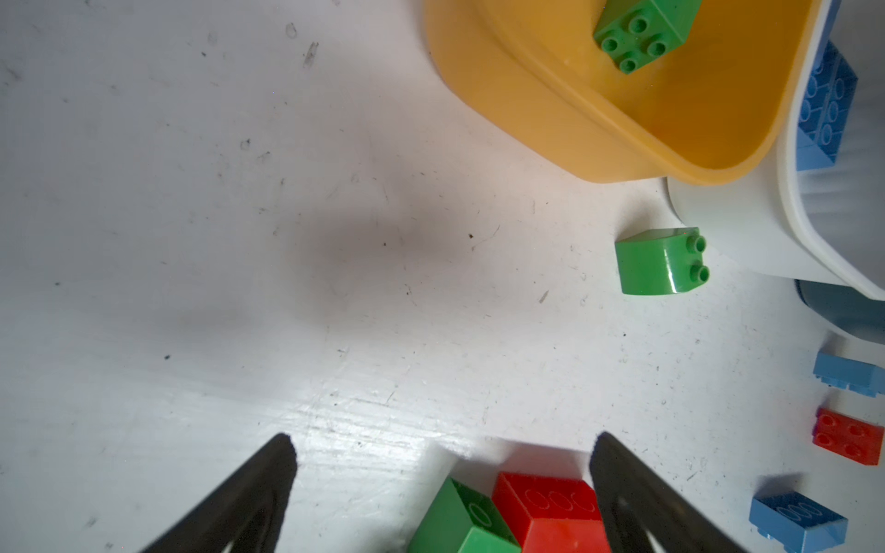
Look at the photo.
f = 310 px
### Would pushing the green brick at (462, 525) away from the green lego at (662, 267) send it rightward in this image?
No

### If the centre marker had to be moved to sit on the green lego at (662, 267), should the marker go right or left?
Right

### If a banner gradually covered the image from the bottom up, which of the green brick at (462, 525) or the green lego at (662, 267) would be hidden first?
The green brick

